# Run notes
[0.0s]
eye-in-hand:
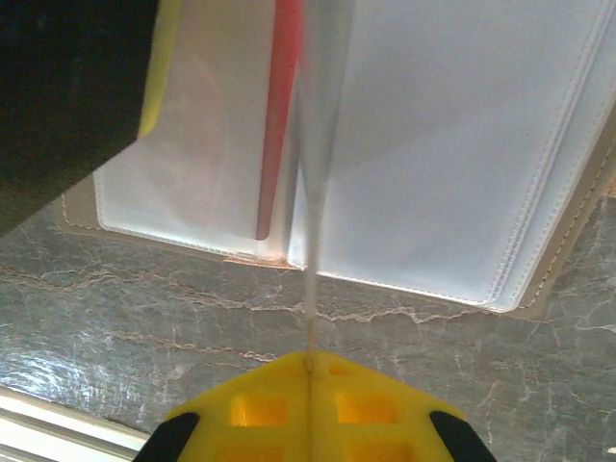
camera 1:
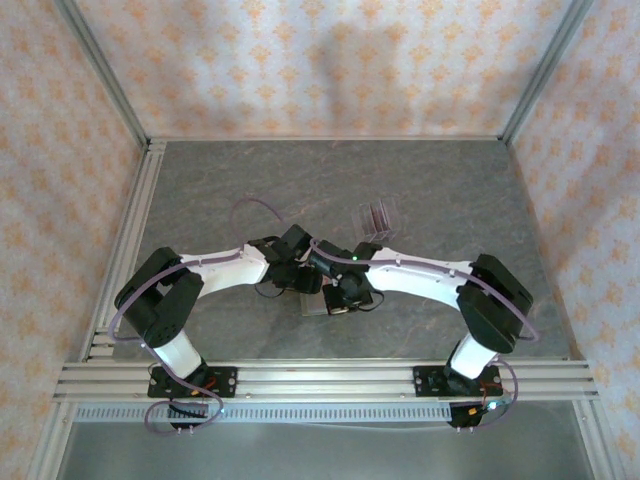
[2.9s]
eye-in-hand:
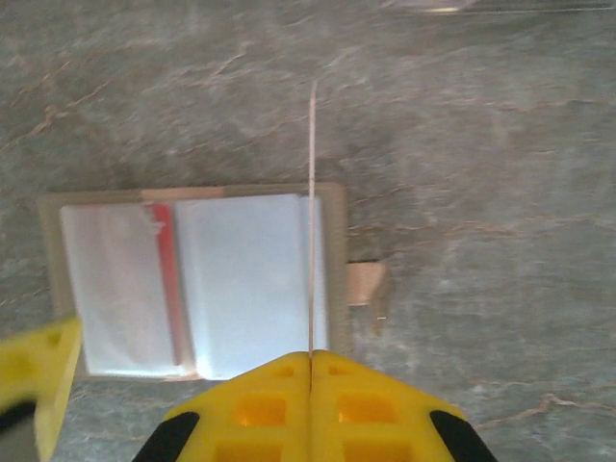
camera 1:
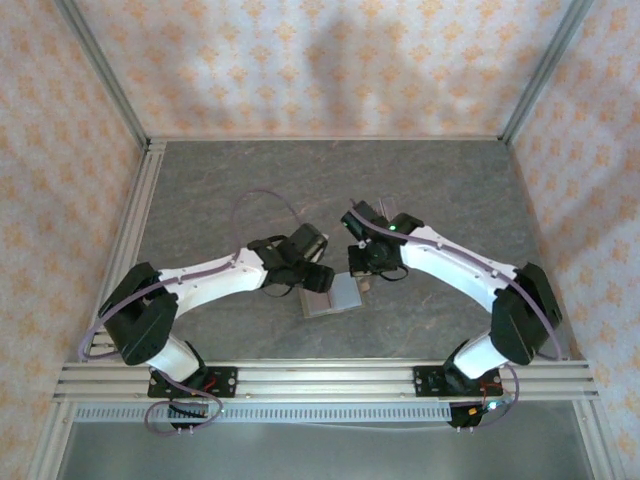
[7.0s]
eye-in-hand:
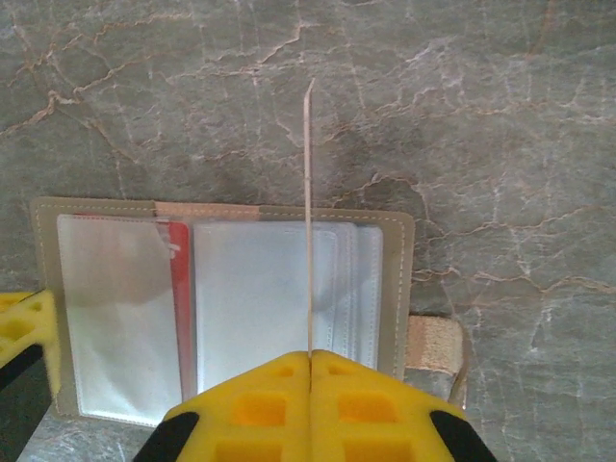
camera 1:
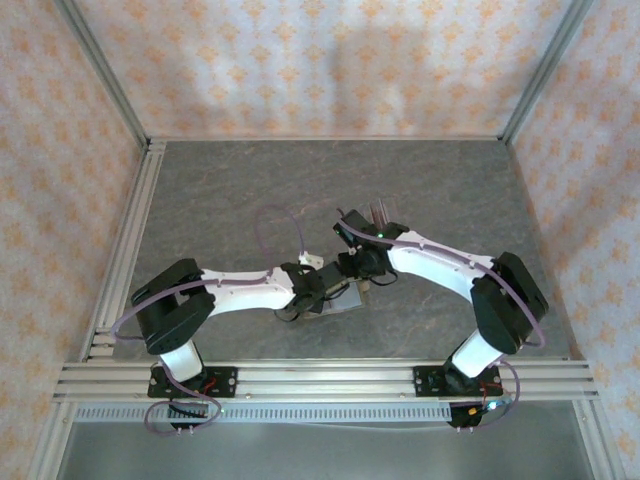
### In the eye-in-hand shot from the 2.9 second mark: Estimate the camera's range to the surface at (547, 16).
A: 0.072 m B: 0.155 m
B: 0.155 m

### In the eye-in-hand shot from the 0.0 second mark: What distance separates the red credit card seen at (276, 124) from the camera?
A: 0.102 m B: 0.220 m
A: 0.102 m

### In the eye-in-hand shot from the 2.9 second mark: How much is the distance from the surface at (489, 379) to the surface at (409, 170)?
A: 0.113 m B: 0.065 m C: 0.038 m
A: 0.113 m

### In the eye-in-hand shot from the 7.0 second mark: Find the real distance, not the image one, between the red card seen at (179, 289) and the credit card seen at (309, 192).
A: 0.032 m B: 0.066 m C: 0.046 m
B: 0.066 m

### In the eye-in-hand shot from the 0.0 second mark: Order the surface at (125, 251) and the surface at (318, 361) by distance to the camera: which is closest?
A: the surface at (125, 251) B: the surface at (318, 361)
B: the surface at (318, 361)

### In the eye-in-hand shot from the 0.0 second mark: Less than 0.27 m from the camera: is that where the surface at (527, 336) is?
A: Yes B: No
A: Yes

